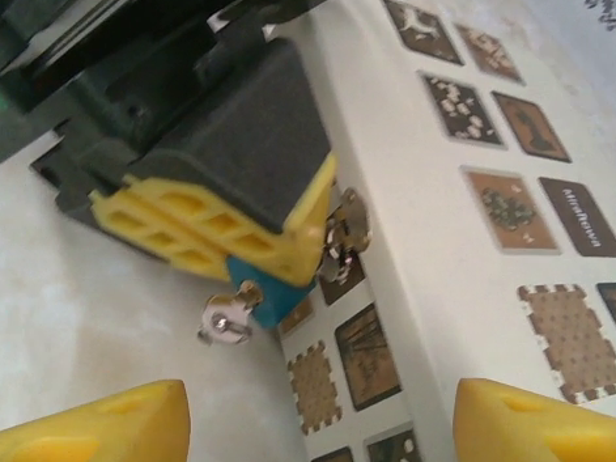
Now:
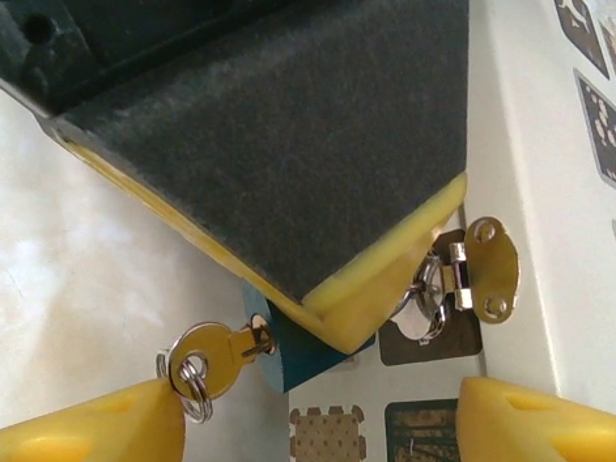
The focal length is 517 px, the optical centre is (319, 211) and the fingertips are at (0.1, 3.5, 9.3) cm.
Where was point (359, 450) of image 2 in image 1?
[327, 368]
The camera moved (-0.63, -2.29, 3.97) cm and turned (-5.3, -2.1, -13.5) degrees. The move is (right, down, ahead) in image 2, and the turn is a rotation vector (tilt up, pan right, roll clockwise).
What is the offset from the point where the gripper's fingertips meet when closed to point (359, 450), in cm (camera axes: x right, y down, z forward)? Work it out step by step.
Same point in image 1: (327, 368)
Lens distortion: small
With the camera's turn undone = (327, 368) rotated by (5.3, 2.1, 13.5) degrees = (315, 317)
Disparity in y = 317 - 450 = -133 px
Pixels from centre = 317 - 211 = 106 px
Depth = (focal length * move down - pixels from centre * move ahead) / disparity = (517 * (-2.29) - 106 * 3.97) / (-133) = (-1183.93 - 420.82) / (-133) = -1604.75 / (-133) = 12.1 cm
Right of the camera = (x - centre x) * depth / focal length = (359 - 319) * 12.1 / 517 = 0.9 cm
Down from the camera = (y - centre y) * depth / focal length = (450 - 211) * 12.1 / 517 = 5.6 cm
From the fingertips = (right, down, depth) - fingertips = (0.9, 5.6, 12.1) - (0.1, 3.5, 9.3) = (0.8, 2.1, 2.8) cm
If I closed now, would that point be between the fingertips? no
